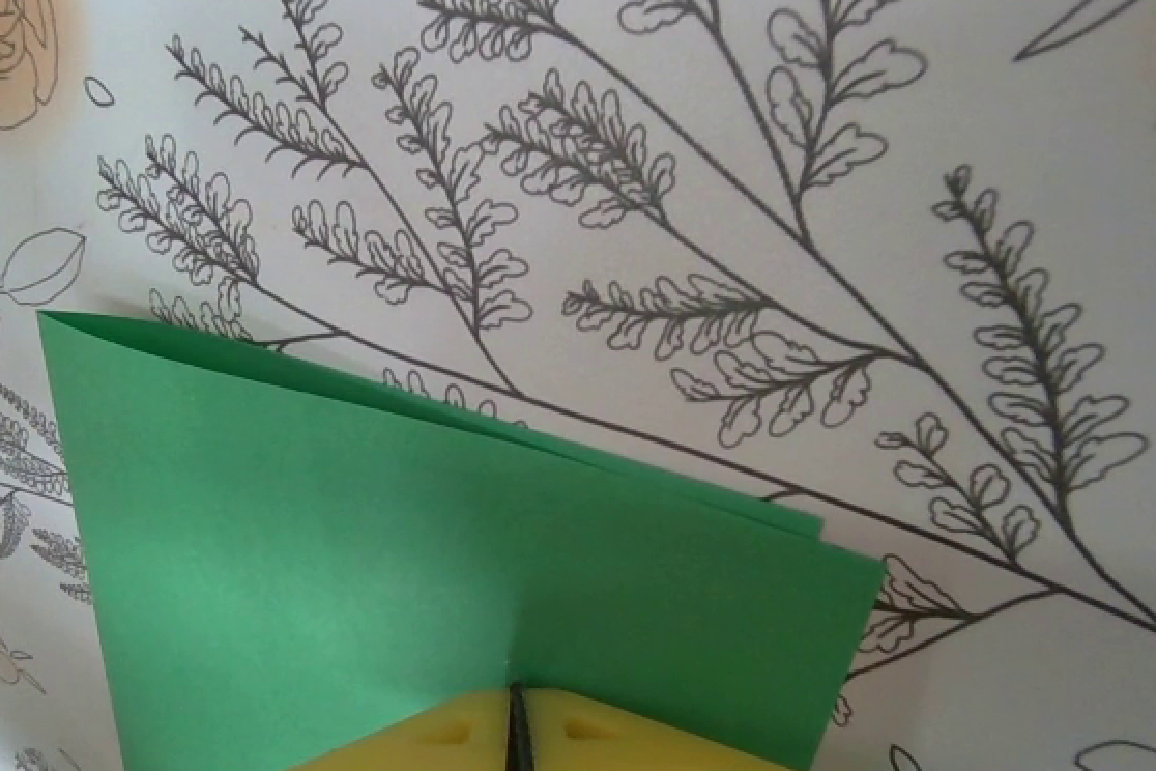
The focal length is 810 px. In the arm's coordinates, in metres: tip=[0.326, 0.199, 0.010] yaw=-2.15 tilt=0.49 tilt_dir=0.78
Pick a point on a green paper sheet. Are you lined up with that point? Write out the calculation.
Green paper sheet: pixel (330, 552)
Going straight down, the gripper lands at: (520, 723)
Offset right in the picture ≈ -0.023 m
Offset up in the picture ≈ 0.019 m
Picture right, in the arm's axes = (cos(yaw), sin(yaw)) = (cos(-2.15), sin(-2.15)) = (-0.547, -0.837)
Picture up, in the arm's axes = (-sin(yaw), cos(yaw)) = (0.837, -0.547)
Move = offset right × picture right + offset up × picture up = -0.023 × (-0.547, -0.837) + 0.019 × (0.837, -0.547) = (0.028, 0.009) m
New position = tip + move = (0.326, 0.199) + (0.028, 0.009) = (0.354, 0.208) m
Length of the move = √(0.028² + 0.009²) = 0.029 m
Lined up (within 0.02 m)? 0.029 ≥ 0.02, so no
